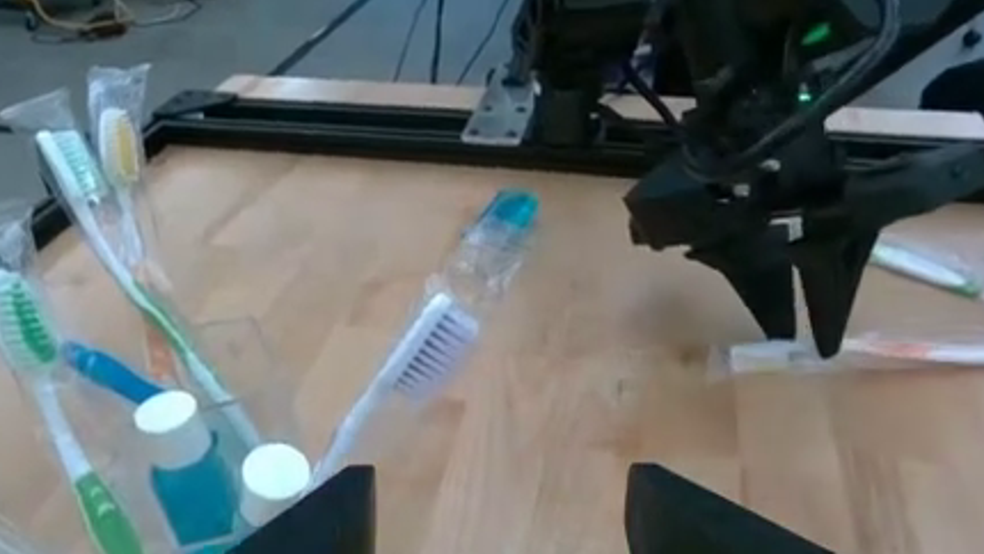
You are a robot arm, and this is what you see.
1. If the gripper swept sideways toward the white cap seen at (x=172, y=429), which of its sides, right or left, would the gripper reach last, as seen from the camera?
Left
2. In the camera image, does the white cap seen at (x=172, y=429) fail to be on the gripper's left?
No
